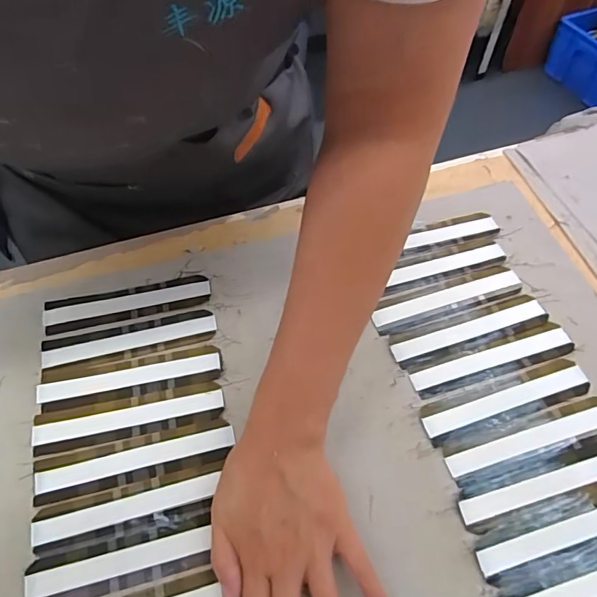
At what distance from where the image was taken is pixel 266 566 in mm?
299

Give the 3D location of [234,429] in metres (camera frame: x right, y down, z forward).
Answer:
(-0.049, 0.100, 0.366)

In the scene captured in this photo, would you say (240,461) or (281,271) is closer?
(240,461)

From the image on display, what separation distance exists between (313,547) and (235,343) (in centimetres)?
16.8

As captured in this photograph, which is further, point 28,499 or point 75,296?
point 75,296

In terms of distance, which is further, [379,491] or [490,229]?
[490,229]

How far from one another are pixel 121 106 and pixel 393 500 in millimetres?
306

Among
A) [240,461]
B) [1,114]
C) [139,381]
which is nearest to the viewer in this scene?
[1,114]

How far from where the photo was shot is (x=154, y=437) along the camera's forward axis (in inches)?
14.18

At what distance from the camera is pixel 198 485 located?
1.129ft

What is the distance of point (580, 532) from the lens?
1.089 ft

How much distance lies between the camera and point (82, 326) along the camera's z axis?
1.347 feet

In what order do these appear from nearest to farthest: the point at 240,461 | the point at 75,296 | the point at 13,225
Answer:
the point at 240,461
the point at 75,296
the point at 13,225

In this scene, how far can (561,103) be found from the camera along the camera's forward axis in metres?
1.694

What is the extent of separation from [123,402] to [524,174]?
17.82 inches

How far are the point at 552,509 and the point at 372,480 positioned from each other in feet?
0.409

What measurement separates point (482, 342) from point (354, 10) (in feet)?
0.905

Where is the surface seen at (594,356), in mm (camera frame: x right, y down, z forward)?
(243, 47, 398)

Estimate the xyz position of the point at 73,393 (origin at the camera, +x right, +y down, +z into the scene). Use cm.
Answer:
(-17.8, 7.5, 37.7)

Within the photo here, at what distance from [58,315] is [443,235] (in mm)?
360

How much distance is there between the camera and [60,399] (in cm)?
37.4

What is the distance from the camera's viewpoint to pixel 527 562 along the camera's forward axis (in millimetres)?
322

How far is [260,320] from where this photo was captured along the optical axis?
1.363ft
